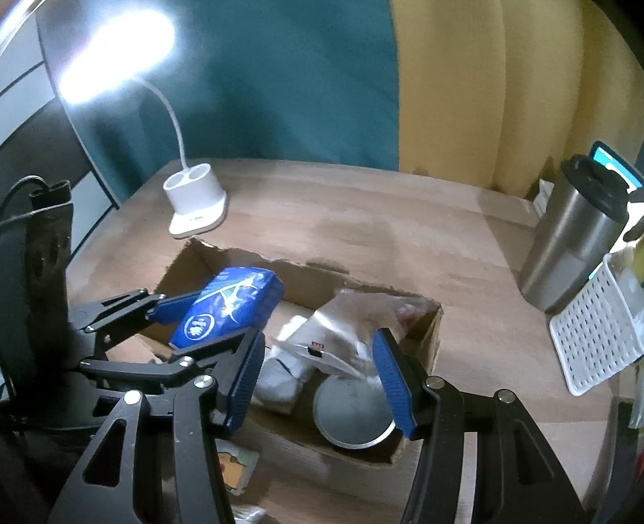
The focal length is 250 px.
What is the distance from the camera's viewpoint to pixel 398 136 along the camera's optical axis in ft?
1.141

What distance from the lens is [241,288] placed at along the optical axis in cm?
15.3

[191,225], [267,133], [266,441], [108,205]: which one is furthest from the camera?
[108,205]

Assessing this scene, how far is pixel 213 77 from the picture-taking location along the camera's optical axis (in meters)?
0.338

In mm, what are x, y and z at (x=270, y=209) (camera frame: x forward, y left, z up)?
(379, 79, 81)

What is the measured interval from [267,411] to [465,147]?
413mm

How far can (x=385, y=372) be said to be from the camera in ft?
0.315

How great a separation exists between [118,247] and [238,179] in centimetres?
28.6

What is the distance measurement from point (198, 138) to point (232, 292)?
1.676 feet

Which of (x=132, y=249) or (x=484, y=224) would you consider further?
(x=132, y=249)

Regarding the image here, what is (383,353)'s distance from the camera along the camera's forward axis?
10.2 cm

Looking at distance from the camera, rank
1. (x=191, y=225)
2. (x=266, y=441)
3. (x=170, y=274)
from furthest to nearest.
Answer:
(x=191, y=225), (x=170, y=274), (x=266, y=441)

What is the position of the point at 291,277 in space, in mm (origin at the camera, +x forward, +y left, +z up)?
(224, 27, -14)

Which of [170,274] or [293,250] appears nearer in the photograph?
[170,274]

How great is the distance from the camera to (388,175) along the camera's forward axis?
0.400m

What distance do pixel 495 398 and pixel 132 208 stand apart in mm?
672

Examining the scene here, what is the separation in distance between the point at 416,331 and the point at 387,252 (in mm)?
117

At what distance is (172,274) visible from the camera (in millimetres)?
237

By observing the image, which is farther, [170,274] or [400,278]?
[400,278]

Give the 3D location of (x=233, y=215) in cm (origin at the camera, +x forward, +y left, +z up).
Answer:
(38.2, 14.0, 7.4)

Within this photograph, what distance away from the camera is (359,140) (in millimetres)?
382

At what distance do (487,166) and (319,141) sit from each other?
28.5 centimetres

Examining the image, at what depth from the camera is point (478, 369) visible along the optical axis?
0.621ft
